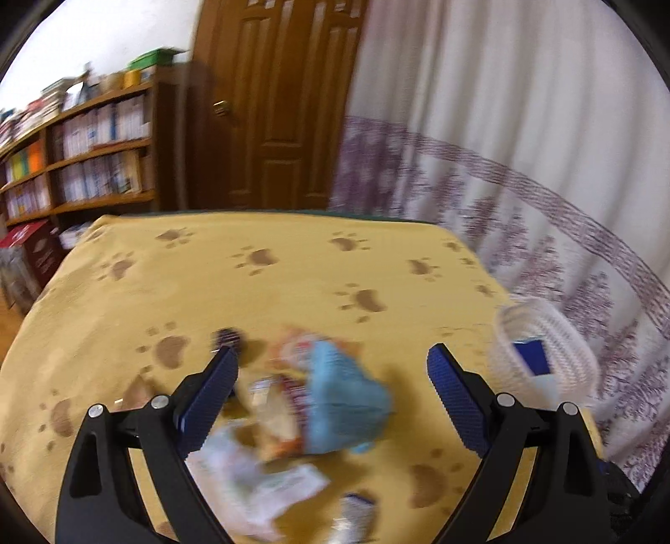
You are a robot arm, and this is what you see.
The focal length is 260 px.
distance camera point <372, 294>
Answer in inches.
13.8 inches
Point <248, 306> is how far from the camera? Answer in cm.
29.8 centimetres
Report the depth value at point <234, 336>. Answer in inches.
9.1 inches
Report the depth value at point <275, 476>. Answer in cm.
13.5 centimetres
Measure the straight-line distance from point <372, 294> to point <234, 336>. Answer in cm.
19.4 centimetres
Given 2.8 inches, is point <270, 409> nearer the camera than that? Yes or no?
No
